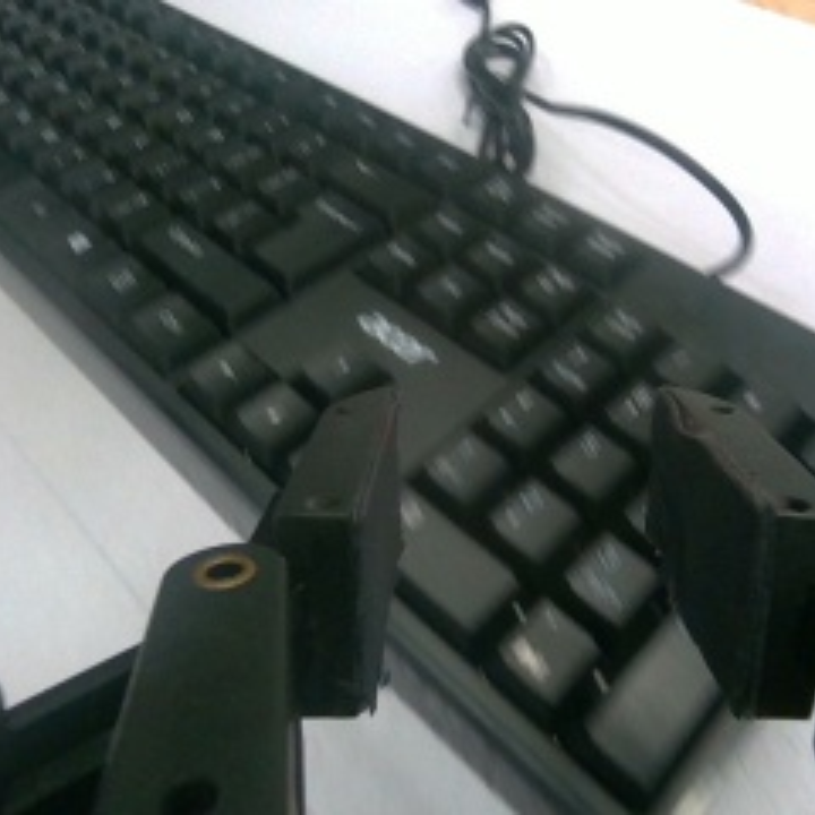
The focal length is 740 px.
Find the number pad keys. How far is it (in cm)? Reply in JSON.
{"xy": [541, 494], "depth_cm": 15.2}
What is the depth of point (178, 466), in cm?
17.9
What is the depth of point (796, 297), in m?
0.23
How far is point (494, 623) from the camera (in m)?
0.14
